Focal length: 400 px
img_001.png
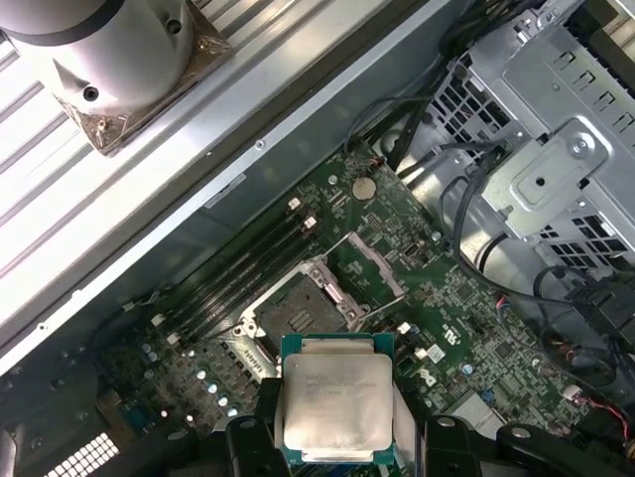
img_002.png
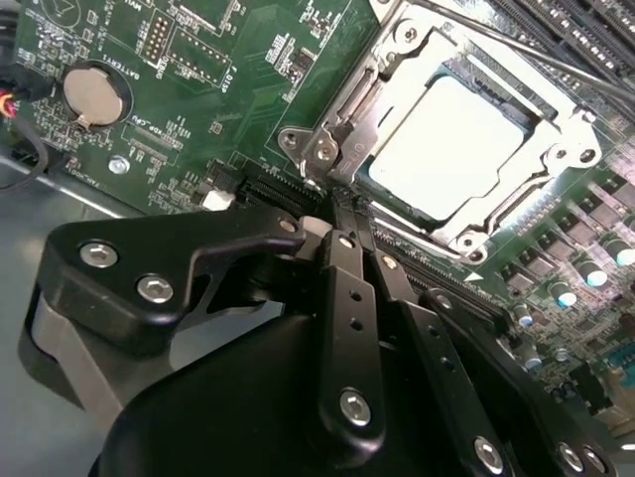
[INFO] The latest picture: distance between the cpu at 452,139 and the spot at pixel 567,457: 4 inches
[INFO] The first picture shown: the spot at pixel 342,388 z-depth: 6 inches
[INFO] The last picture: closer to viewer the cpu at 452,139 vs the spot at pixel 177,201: The cpu at 452,139
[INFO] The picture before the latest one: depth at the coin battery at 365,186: 13 inches
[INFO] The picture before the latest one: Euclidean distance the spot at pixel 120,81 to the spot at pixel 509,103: 12 inches
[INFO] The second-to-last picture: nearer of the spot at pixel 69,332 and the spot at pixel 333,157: The spot at pixel 69,332
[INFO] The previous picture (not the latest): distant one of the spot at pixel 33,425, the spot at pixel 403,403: The spot at pixel 33,425
